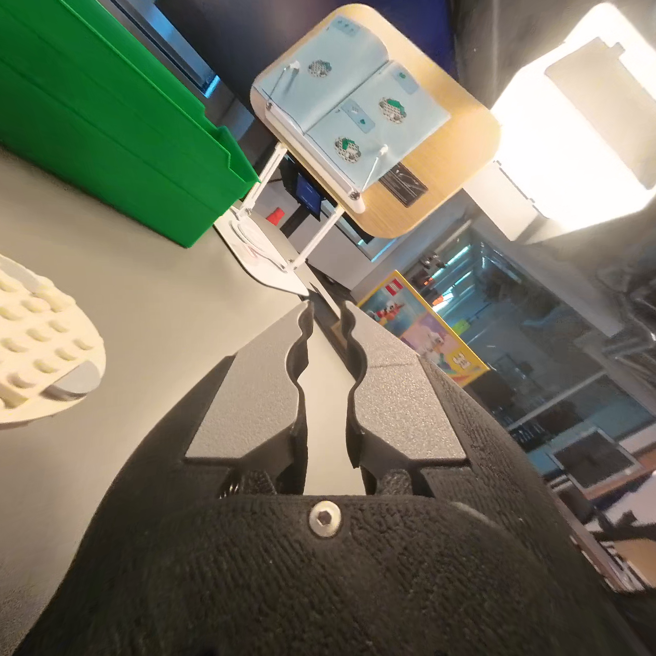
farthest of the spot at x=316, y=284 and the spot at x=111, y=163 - The spot at x=316, y=284.
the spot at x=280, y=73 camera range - 16.5 inches.
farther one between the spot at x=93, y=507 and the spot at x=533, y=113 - The spot at x=533, y=113.
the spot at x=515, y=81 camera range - 13.2 inches.
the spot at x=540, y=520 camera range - 2.1 inches.
